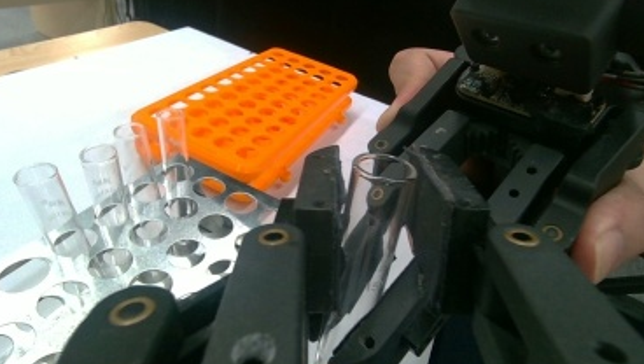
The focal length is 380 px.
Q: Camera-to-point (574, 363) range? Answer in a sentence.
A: In camera coordinates, point (574, 363) has a depth of 4 centimetres.
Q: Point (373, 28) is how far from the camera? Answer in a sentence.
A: The depth of point (373, 28) is 106 centimetres.
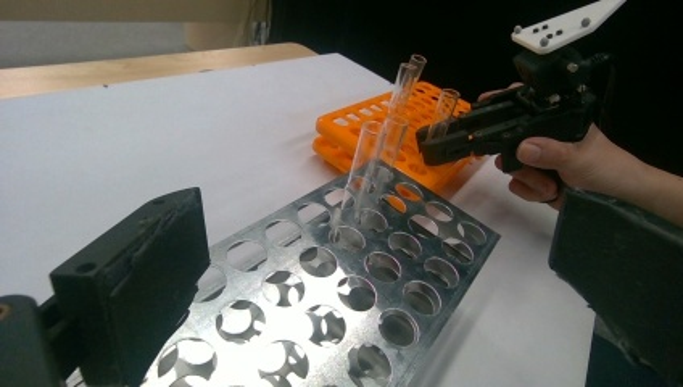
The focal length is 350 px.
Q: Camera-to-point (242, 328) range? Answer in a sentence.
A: In camera coordinates, point (242, 328) has a depth of 13 centimetres.
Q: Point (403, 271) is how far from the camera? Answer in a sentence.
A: The depth of point (403, 271) is 18 centimetres.
